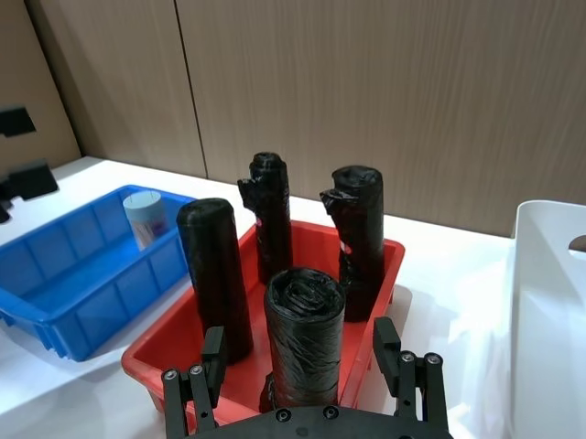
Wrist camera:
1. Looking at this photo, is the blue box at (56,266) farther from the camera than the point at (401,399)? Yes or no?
Yes.
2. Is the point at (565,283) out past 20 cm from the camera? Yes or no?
Yes.
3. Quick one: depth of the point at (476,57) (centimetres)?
I'd say 42.0 cm.
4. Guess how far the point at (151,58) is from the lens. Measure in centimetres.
The point at (151,58) sits about 64.1 cm away.
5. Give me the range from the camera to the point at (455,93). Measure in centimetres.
Estimated at 45.0 cm.
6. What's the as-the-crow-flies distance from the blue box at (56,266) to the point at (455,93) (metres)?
I get 0.560 m.
